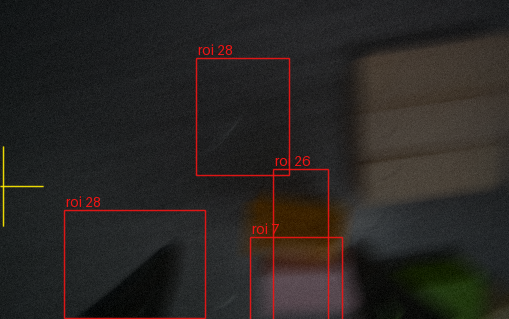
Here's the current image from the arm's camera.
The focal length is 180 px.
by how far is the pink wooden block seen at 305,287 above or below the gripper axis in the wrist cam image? Down by 3.3 centimetres
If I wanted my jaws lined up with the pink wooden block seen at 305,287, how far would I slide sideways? Right by 2.9 centimetres
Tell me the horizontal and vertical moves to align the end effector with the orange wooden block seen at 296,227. Right by 2.2 centimetres / up by 0.4 centimetres
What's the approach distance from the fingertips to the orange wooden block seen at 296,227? Approximately 1.4 centimetres
